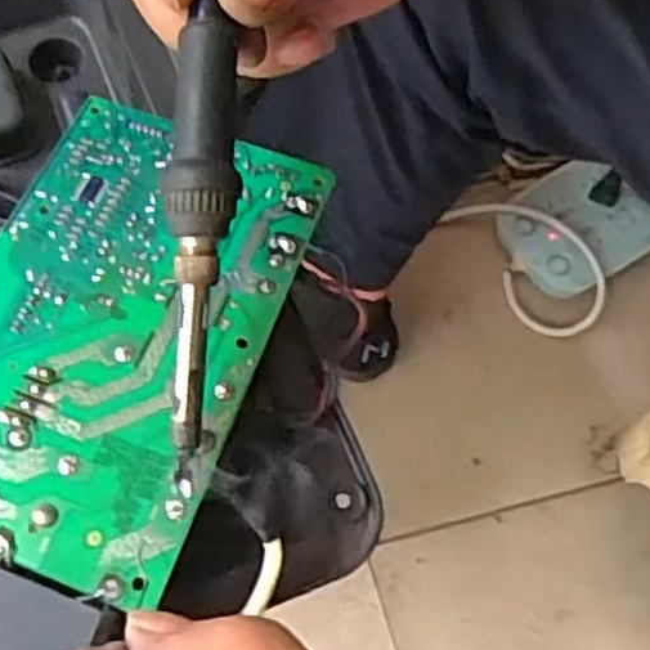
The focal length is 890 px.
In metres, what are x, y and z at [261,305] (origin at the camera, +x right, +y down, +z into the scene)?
(-0.019, -0.006, 0.262)

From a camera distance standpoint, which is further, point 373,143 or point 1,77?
point 373,143

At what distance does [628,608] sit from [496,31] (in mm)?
556

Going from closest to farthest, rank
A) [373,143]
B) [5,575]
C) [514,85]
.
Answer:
[5,575]
[514,85]
[373,143]

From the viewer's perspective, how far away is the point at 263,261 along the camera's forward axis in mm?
269

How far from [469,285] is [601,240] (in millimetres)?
134

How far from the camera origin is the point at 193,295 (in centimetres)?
23.0

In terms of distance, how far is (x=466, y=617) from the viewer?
76.0cm

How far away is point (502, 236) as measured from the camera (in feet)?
2.931

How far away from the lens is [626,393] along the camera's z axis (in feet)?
2.798

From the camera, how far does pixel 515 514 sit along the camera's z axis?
31.60 inches

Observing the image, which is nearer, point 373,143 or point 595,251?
point 373,143

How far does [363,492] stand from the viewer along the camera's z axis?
0.288 metres

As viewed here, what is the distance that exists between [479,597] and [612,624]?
4.20 inches

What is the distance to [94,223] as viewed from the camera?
270mm

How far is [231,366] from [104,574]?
64 mm

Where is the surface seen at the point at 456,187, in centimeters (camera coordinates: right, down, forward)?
(8.3, -8.9, 56.9)

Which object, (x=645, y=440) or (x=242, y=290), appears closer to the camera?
(x=242, y=290)

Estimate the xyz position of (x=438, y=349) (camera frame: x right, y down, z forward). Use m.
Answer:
(0.103, 0.021, 0.845)

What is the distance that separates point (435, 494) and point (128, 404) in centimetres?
58.6

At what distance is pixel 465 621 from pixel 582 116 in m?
0.470

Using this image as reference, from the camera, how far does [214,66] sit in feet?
0.759

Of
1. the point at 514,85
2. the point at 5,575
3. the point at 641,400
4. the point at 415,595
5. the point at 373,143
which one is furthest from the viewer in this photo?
the point at 641,400
